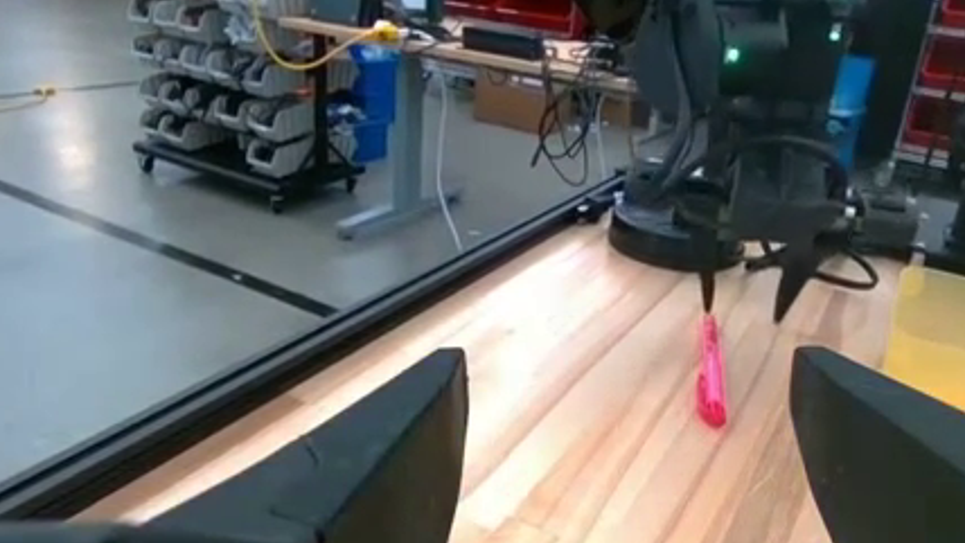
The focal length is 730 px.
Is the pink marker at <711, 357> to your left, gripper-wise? no
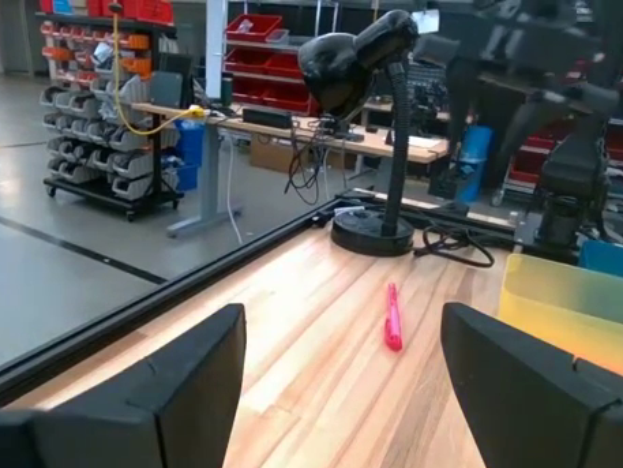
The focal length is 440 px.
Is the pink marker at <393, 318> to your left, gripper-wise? no
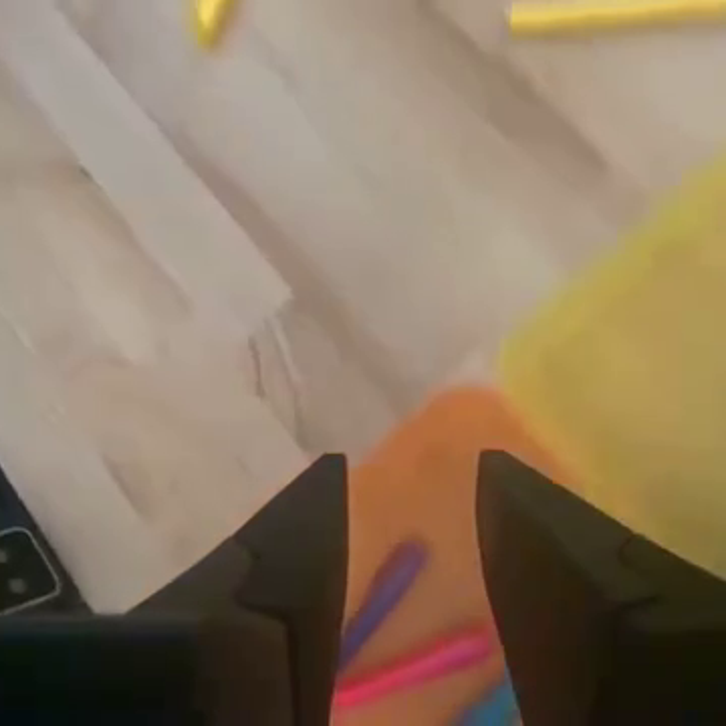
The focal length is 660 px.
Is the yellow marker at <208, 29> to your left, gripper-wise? yes
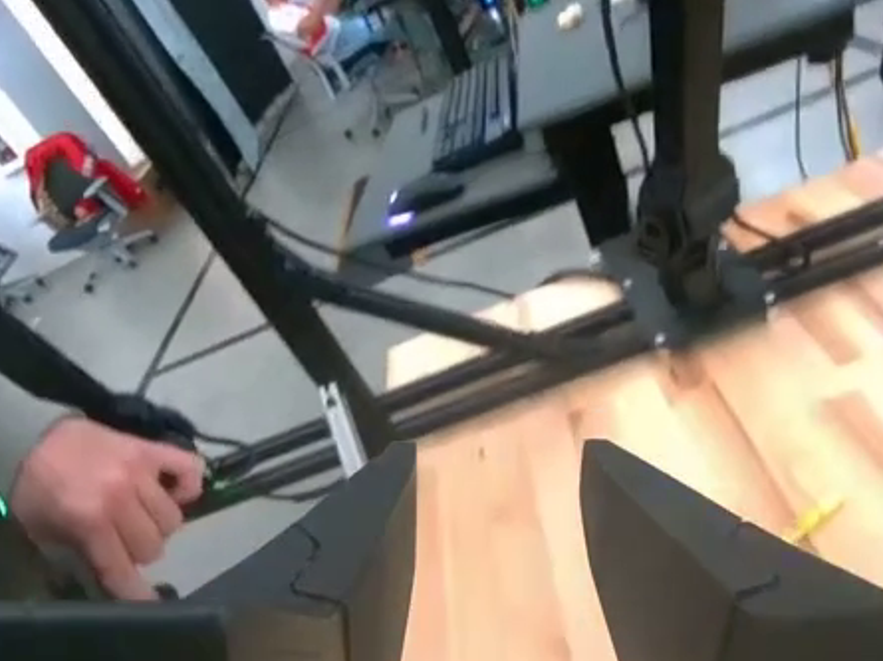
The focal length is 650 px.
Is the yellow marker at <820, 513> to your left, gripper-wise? no
